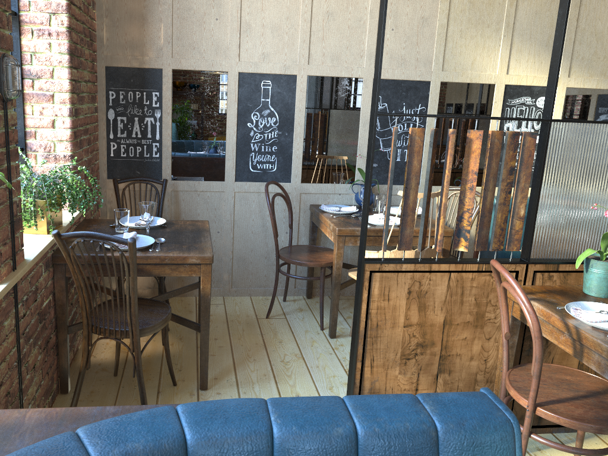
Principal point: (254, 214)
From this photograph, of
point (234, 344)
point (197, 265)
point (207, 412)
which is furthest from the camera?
point (234, 344)

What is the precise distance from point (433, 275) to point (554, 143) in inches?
28.7

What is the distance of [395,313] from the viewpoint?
220 cm

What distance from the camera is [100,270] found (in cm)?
217

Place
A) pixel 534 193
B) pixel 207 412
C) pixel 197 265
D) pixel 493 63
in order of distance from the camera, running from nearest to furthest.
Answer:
pixel 207 412, pixel 534 193, pixel 197 265, pixel 493 63

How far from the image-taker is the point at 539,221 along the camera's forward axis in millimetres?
2221

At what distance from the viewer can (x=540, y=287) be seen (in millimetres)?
2217

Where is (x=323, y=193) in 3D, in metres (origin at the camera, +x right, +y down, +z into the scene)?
(0.51, -0.15, 3.89)

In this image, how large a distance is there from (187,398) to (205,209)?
1.54 meters

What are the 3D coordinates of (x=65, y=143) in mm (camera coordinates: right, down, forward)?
(-1020, -384, 2826)

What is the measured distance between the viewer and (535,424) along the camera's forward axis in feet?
7.91

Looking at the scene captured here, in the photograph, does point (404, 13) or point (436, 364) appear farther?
point (404, 13)

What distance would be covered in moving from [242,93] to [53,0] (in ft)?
4.55

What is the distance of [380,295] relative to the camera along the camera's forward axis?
2.18 m

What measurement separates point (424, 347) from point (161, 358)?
1475 millimetres

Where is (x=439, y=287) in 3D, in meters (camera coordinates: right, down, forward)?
(0.78, 0.31, 2.20)

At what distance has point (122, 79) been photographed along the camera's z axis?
11.6 feet

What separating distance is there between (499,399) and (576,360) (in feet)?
5.00

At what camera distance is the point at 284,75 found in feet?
12.0

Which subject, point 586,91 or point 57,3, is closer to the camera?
point 57,3

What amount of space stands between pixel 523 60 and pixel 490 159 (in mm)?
2209

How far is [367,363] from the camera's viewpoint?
2239mm

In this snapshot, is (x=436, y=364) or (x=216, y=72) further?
(x=216, y=72)
